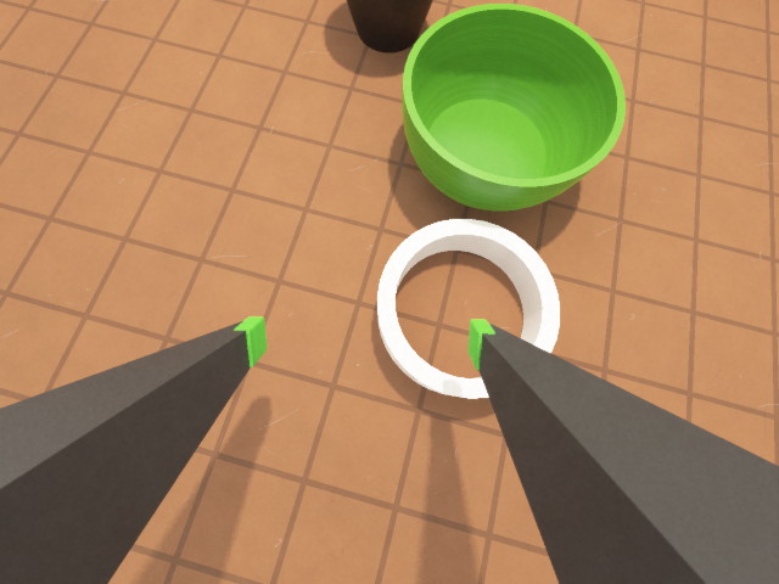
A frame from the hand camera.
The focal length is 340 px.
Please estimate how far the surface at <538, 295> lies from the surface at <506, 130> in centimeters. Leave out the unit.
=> 12.0
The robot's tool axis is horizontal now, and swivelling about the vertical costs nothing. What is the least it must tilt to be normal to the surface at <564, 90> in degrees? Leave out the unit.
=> 16
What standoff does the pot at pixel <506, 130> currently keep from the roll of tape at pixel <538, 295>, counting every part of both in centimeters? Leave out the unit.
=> 0.9
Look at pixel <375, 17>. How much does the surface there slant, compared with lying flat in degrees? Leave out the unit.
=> 77
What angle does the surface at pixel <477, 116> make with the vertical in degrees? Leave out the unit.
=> 90
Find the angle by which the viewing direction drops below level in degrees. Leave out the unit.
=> 75
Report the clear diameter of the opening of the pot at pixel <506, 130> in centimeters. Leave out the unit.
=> 10.8
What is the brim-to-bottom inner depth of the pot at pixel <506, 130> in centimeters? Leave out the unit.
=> 4.8
